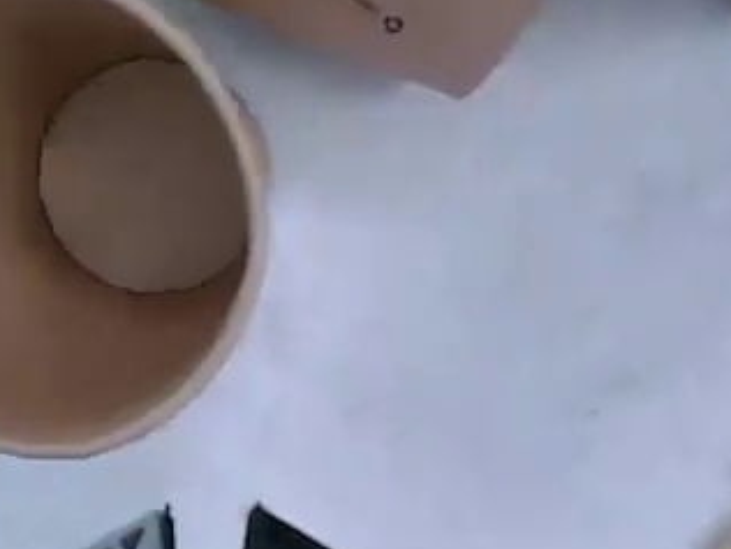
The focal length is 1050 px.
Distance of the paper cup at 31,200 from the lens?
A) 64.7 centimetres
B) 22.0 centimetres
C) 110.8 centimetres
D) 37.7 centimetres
B
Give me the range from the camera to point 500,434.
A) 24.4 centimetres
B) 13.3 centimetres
A
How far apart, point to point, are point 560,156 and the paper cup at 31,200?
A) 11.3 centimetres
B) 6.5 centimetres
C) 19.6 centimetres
A
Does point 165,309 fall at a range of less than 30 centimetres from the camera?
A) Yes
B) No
A
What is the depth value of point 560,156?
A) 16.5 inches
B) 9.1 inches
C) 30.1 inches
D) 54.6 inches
B
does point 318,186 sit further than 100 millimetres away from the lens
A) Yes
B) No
A
